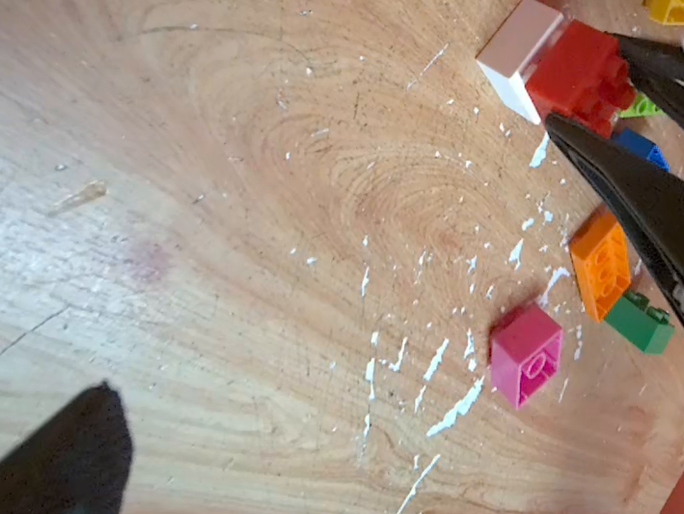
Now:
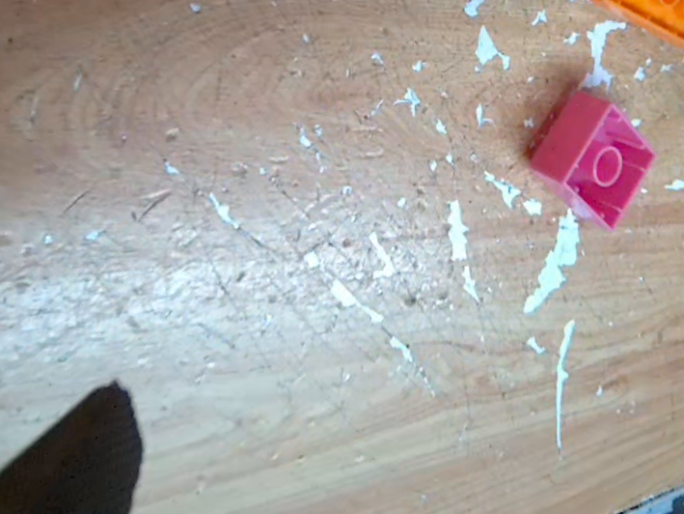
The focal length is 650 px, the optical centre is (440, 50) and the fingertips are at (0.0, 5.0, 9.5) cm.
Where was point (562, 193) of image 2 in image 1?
[493, 365]
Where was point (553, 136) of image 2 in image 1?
[516, 328]
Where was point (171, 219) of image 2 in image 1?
[343, 272]
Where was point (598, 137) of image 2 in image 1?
[546, 346]
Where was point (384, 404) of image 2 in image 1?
[335, 460]
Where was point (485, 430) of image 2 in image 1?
[360, 510]
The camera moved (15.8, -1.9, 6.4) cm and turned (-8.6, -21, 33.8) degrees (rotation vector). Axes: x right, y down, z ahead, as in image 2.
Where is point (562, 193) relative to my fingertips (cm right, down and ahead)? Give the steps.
Match in image 1: (493, 365)
Lens distortion: small
Corrected for the turn = (493, 365) rotated by (8.6, 21, -33.8) degrees = (891, 132)
Parallax in x = 891 - 562 = 329 px
Pixels from centre = 891 - 440 = 451 px
Depth = (focal length * move right - pixels from centre * move ahead) / parallax = (650 * 15.8 - 451 * 6.4) / 329 = (10270 - 2886.4) / 329 = 7383.6 / 329 = 22.4 cm
Right of the camera: about 4.2 cm
Down from the camera: about 4.6 cm
From the fingertips = (right, down, depth) - fingertips = (4.2, 4.6, 22.4) - (0.0, 5.0, 9.5) = (4.2, -0.4, 12.9) cm
Is that point where the fingertips would close? no
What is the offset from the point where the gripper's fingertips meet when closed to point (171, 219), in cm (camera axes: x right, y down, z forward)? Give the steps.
Match in image 1: (343, 272)
Lens distortion: small
Corrected for the turn = (343, 272) rotated by (8.6, 21, -33.8) degrees = (684, 126)
Parallax in x = 684 - 171 = 513 px
Pixels from centre = 684 - 440 = 244 px
Depth = (focal length * move right - pixels from centre * move ahead) / parallax = (650 * 15.8 - 244 * 6.4) / 513 = (10270 - 1561.6) / 513 = 8708.4 / 513 = 17.0 cm
Right of the camera: about -7.1 cm
Down from the camera: about 4.1 cm
From the fingertips = (right, down, depth) - fingertips = (-7.1, 4.1, 17.0) - (0.0, 5.0, 9.5) = (-7.1, -0.9, 7.5) cm
Is that point where the fingertips would close? no
